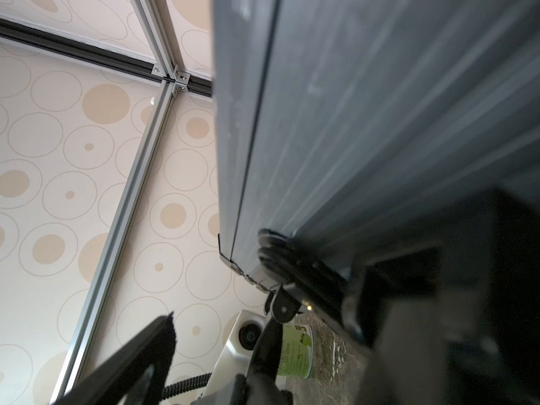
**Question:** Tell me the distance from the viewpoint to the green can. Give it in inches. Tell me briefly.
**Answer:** Maybe 15.8 inches.

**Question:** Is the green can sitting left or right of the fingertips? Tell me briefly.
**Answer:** Right, judging by the image.

